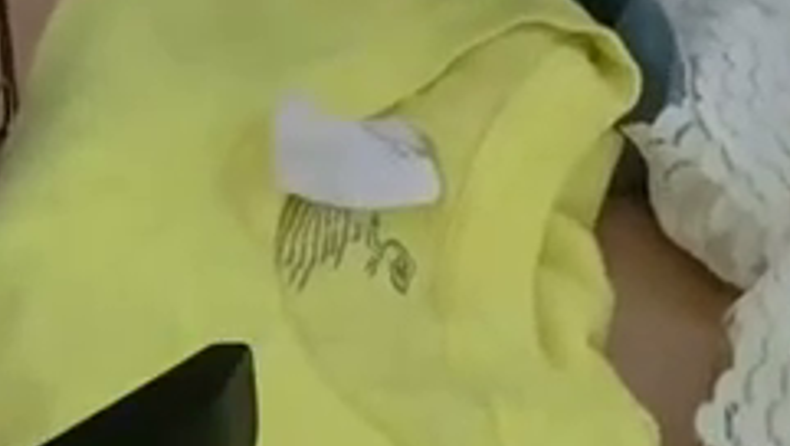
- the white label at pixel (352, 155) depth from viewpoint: 29.1 centimetres
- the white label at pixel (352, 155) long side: 4.6 centimetres
